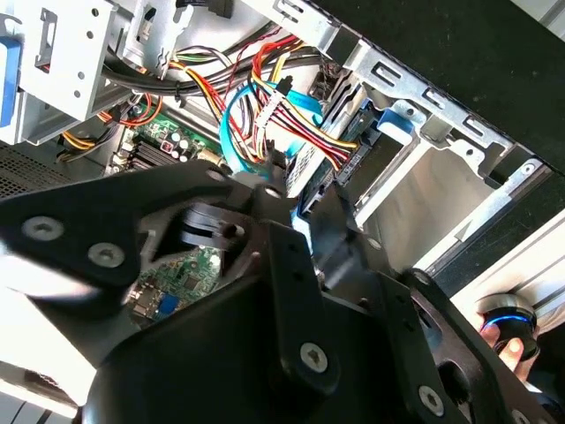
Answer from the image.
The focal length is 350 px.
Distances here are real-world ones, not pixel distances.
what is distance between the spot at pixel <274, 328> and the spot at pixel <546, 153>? Somewhere around 0.147m.
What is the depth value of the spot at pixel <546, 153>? Its depth is about 0.148m.
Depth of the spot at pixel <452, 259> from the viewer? About 0.184m.
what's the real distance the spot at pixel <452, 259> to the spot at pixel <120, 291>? The distance is about 0.169m.
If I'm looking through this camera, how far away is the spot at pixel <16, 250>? Roughly 0.060m from the viewpoint.
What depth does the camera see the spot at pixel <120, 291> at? It's roughly 0.065m from the lens.
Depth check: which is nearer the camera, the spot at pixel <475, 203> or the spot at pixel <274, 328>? The spot at pixel <274, 328>.
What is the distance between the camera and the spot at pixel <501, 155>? Around 0.158m.
